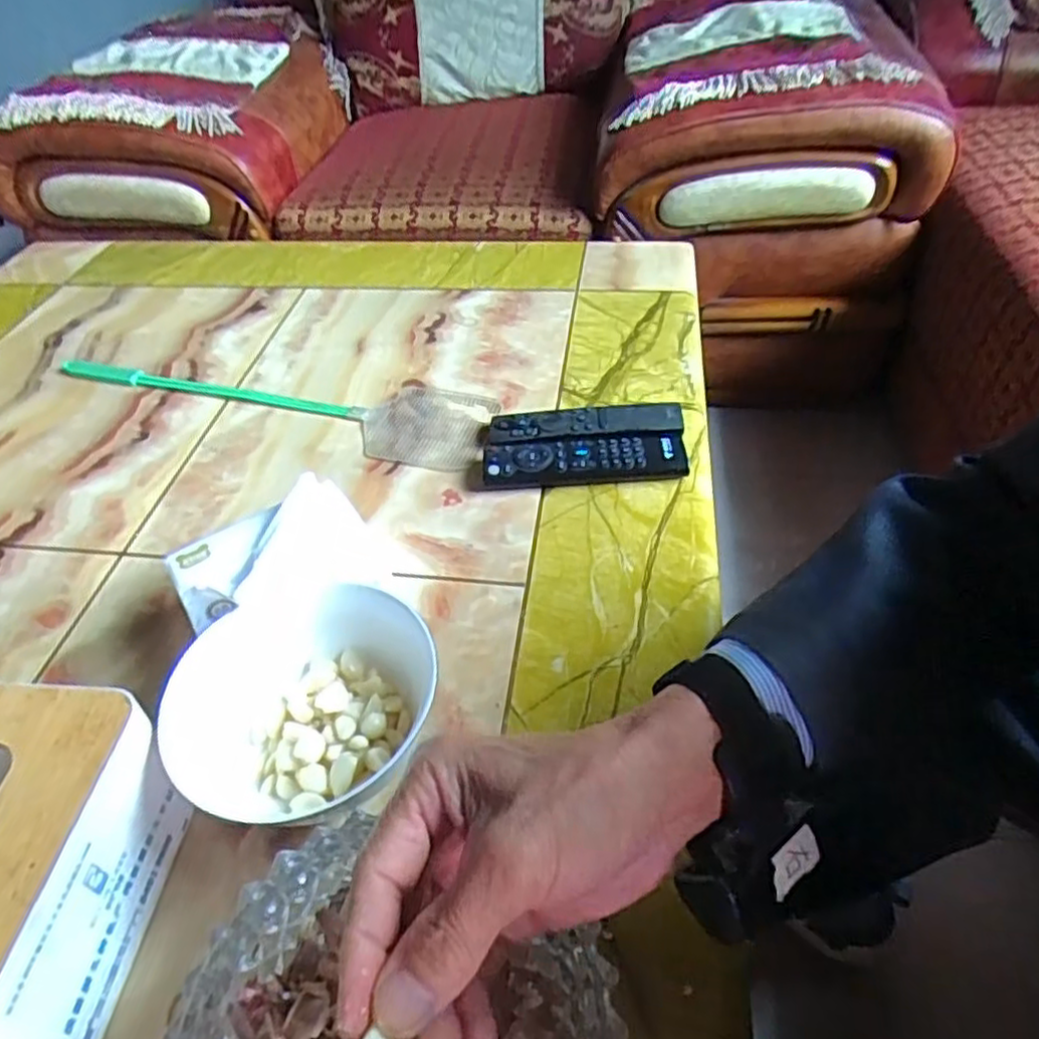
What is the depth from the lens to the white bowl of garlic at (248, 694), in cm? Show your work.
Edges: (158, 704), (431, 704)
Physical span across the line of sight ≈ 15.3 cm
Apparent span = 431 − 158 = 273 px
Focal length ≈ 700 px
Depth = focal length × physical span ÷ apparent span = 700 × 15.3 ÷ 273 = 39.2 cm
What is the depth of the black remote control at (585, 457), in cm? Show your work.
Edges: (481, 468), (685, 454)
Physical span across the line of sight ≈ 16.7 cm
Apparent span = √((685 − 481)² + (468 − 454)²) = 204 px
Depth = focal length × physical span ÷ apparent span = 700 × 16.7 ÷ 204 = 57.3 cm
